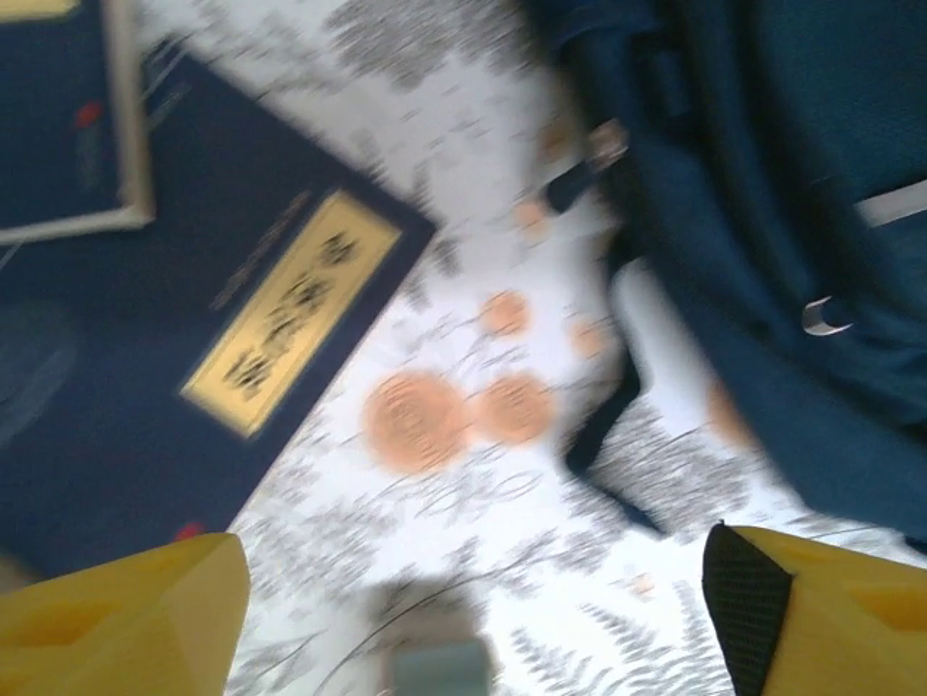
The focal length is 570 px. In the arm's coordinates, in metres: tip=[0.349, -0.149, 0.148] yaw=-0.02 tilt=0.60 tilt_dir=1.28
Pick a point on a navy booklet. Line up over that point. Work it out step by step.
Navy booklet: at (171, 348)
Going straight down, the gripper lands at: (416, 478)
Offset right in the image ≈ -0.090 m
Offset up in the image ≈ 0.049 m
Image right, in the arm's axes = (cos(yaw), sin(yaw)) = (cos(-0.02), sin(-0.02)) = (1.000, -0.020)
Image up, in the arm's axes = (-sin(yaw), cos(yaw)) = (0.020, 1.000)
Move = offset right × image right + offset up × image up = -0.090 × (1.000, -0.020) + 0.049 × (0.020, 1.000) = (-0.089, 0.051) m
New position = tip + move = (0.349, -0.149) + (-0.089, 0.051) = (0.260, -0.098) m
Distance to move = √((-0.089)² + 0.051²) = 0.103 m
Lined up before moving (within 0.02 m)? 0.103 ≥ 0.02, so no
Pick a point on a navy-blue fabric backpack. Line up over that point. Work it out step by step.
Navy-blue fabric backpack: at (758, 126)
Going straight down, the gripper lands at: (416, 478)
Offset right in the image ≈ 0.115 m
Offset up in the image ≈ 0.123 m
Image right, in the arm's axes = (cos(yaw), sin(yaw)) = (cos(-0.02), sin(-0.02)) = (1.000, -0.020)
Image up, in the arm's axes = (-sin(yaw), cos(yaw)) = (0.020, 1.000)
Move = offset right × image right + offset up × image up = 0.115 × (1.000, -0.020) + 0.123 × (0.020, 1.000) = (0.117, 0.121) m
New position = tip + move = (0.349, -0.149) + (0.117, 0.121) = (0.466, -0.028) m
Distance to move = √(0.117² + 0.121²) = 0.168 m
Lined up before moving (within 0.02 m)? 0.168 ≥ 0.02, so no
